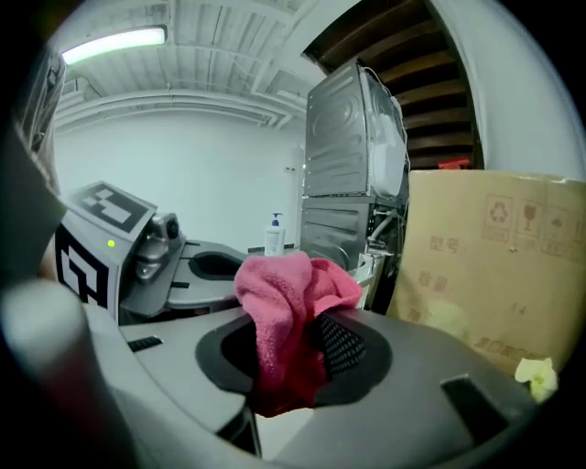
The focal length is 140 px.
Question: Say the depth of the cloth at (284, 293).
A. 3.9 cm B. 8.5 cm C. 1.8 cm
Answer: B

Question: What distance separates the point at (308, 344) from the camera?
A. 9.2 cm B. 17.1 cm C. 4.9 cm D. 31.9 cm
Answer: A

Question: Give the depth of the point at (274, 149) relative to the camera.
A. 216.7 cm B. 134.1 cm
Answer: A

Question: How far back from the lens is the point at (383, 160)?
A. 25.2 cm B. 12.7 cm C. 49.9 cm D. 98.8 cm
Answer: C

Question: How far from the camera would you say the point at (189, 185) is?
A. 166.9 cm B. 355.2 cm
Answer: A

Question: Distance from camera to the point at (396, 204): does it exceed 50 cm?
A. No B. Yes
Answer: B

